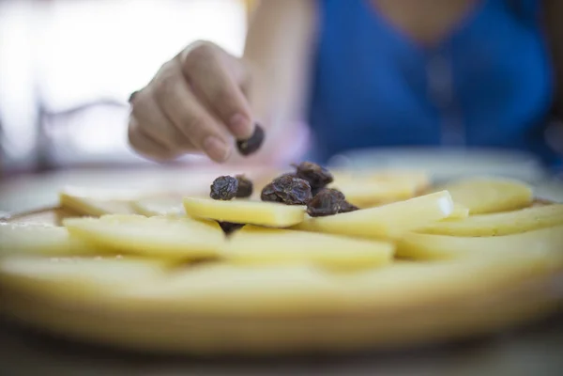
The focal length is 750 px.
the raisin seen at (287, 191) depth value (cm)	34
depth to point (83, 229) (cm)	29
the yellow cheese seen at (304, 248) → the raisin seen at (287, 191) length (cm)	8
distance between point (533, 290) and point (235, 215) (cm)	12
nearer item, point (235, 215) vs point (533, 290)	point (533, 290)
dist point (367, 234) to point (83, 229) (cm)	11
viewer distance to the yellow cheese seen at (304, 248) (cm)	26
